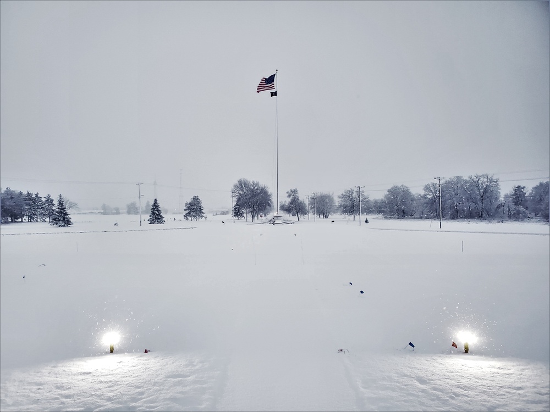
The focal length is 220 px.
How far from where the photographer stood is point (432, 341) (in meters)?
4.70

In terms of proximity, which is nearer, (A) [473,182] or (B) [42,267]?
(B) [42,267]

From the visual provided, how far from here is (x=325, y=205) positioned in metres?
50.8

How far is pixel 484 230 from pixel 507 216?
2663 mm

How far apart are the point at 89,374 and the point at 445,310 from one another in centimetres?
785

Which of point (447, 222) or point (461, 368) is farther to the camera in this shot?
point (447, 222)

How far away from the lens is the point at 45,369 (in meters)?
3.64

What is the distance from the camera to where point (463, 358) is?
13.6ft

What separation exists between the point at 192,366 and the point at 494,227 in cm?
1289

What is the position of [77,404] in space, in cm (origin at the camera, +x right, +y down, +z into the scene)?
(-275, 276, 306)

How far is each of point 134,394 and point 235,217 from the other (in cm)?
3105

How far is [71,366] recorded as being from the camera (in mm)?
3822

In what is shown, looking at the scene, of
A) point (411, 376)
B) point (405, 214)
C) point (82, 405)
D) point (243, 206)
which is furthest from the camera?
point (243, 206)

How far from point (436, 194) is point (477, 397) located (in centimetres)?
1880

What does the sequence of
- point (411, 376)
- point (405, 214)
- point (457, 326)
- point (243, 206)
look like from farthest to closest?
point (243, 206), point (405, 214), point (457, 326), point (411, 376)

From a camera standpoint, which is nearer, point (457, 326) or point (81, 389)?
point (81, 389)

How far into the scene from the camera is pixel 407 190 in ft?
82.5

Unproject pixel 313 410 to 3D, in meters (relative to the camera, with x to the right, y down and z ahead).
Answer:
(0.51, 2.71, 2.92)

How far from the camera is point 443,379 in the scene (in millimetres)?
3521

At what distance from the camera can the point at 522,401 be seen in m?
3.14

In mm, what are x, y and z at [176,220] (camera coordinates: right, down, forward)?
(-13087, 1870, 29297)

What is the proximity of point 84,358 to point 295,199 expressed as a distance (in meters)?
46.7

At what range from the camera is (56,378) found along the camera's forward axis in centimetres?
350
